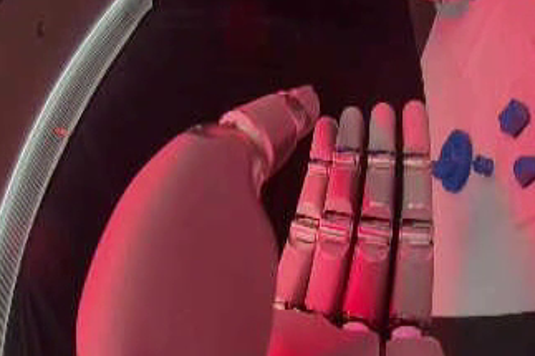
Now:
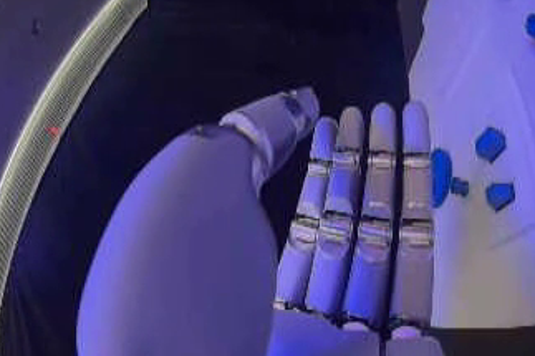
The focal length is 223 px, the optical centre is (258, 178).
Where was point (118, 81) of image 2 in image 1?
[124, 81]
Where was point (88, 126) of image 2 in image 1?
[95, 126]
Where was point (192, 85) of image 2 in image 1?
[199, 81]
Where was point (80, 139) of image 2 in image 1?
[87, 140]
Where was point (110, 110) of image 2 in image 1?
[116, 109]
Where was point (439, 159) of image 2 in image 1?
[458, 140]
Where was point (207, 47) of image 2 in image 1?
[213, 43]
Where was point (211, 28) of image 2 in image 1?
[216, 25]
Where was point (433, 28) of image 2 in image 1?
[445, 8]
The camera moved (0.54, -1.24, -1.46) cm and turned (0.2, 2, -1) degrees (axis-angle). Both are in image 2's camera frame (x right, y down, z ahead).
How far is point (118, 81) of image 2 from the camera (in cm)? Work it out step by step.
Same point in image 1: (124, 81)
Lens distortion: too large to triangulate
Depth by eye ≈ 123.8 cm
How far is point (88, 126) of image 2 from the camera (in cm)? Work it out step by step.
Same point in image 1: (95, 126)
Lens distortion: too large to triangulate
Depth by eye ≈ 118.3 cm
